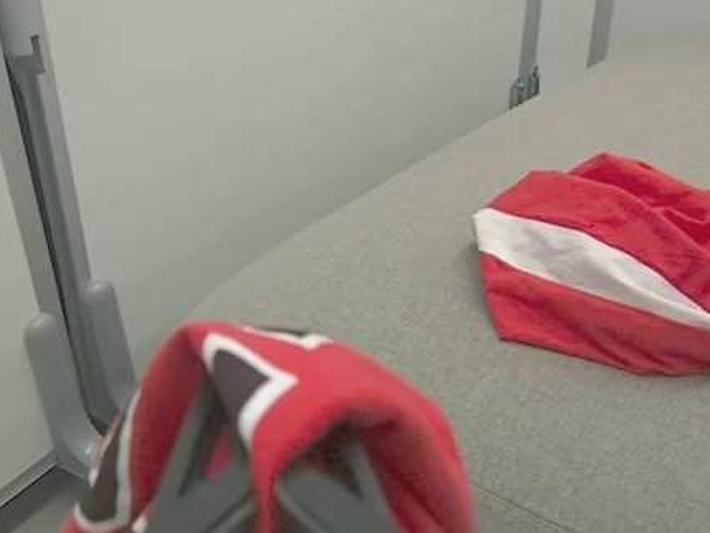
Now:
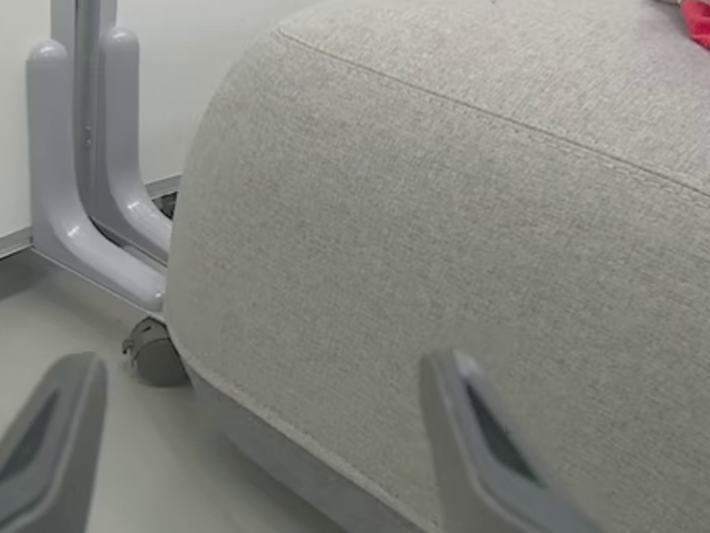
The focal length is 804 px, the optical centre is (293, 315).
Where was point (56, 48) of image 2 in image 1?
[47, 318]
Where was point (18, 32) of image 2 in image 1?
[13, 319]
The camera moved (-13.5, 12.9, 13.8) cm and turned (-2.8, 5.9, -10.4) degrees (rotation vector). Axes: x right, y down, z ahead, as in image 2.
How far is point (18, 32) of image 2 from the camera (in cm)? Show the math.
Match in image 1: (13, 319)
Lens distortion: small
With the camera's turn undone = (13, 319) rotated by (2.8, -5.9, 10.4) degrees = (-76, 219)
Shift in y = 219 - 32 = 187 px
Pixels from centre = 219 - 315 = -96 px
Depth = (focal length * move down - pixels from centre * move ahead) / shift = (804 * 12.9 - (-96) * 13.8) / 187 = (10371.6 - (-1324.8)) / 187 = 11696.4 / 187 = 62.5 cm
